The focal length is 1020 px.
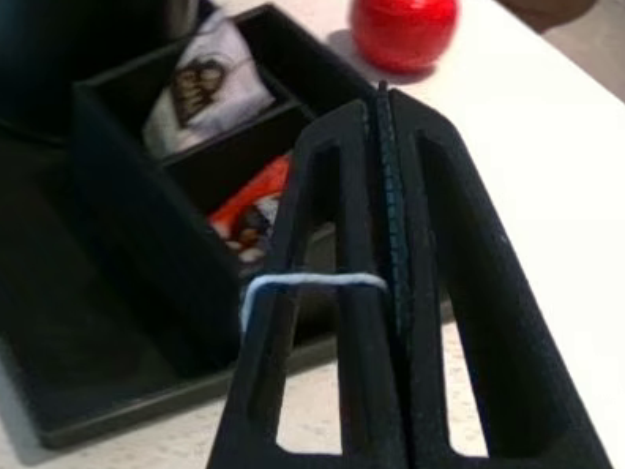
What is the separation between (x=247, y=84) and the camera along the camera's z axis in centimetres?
50.0

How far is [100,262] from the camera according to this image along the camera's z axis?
1.676 feet

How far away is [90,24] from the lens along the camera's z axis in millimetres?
546

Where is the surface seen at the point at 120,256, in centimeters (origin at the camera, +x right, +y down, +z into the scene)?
(-9.7, 1.0, 51.6)

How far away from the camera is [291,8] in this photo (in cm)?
77.2

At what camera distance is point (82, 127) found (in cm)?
52.6

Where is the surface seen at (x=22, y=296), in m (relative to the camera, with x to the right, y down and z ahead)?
(-0.138, 0.028, 0.485)

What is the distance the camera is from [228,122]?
1.653 feet

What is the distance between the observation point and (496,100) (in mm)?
708

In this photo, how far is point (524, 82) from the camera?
734mm

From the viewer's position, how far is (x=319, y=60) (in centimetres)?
54.2
